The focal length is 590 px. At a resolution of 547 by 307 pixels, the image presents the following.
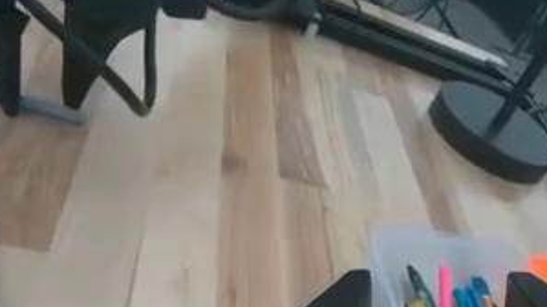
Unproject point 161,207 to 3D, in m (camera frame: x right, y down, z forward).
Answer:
(-0.066, 0.033, 0.380)

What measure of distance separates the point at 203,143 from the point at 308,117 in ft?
0.392

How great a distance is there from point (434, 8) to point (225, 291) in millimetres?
3422

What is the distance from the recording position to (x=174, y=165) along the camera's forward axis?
1.361 feet

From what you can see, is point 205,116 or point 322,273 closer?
point 322,273

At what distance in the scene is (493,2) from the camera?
3.786 meters

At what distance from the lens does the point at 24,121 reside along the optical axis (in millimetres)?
398

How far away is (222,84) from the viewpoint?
521mm

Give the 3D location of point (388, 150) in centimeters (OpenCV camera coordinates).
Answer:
(10.6, -0.3, 53.9)

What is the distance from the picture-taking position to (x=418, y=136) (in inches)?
22.97

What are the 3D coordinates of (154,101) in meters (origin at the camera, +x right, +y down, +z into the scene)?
(-0.082, -0.037, 0.455)

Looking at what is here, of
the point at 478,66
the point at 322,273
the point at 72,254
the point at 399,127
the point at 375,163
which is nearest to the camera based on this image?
the point at 72,254

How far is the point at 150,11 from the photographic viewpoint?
35.9 cm

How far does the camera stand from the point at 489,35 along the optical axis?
3.627m

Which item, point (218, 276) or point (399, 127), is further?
point (399, 127)

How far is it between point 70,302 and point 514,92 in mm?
494

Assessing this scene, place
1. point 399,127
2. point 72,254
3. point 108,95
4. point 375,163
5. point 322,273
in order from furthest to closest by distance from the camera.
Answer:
1. point 399,127
2. point 375,163
3. point 108,95
4. point 322,273
5. point 72,254

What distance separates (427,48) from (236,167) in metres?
0.418

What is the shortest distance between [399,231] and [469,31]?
134.03 inches

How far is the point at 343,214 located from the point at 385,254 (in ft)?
0.206

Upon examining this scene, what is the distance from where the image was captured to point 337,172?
1.575ft

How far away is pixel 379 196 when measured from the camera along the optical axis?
18.65 inches

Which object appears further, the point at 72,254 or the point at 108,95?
the point at 108,95
